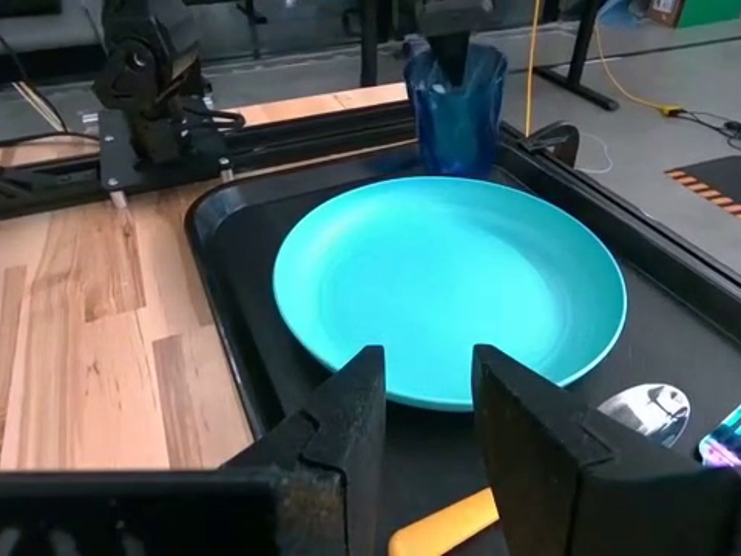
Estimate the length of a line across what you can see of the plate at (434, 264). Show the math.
True size ≈ 24.3 cm
Edges: (275, 293), (625, 293)
Apparent size = 625 − 275 = 350 px
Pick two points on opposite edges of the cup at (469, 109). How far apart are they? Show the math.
True size ≈ 8.4 cm
Edges: (412, 104), (500, 113)
Apparent size = √((500 − 412)² + (113 − 104)²) = 88 px
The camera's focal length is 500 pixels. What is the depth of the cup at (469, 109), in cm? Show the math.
Distance = focal length × true size ÷ apparent size = 500 × 8.4 ÷ 88 = 47.7 cm
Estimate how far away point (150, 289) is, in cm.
39.8
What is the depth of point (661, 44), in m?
4.102
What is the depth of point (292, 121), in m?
0.615
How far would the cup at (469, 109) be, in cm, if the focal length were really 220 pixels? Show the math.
Distance = focal length × true size ÷ apparent size = 220 × 8.4 ÷ 88 = 21.0 cm
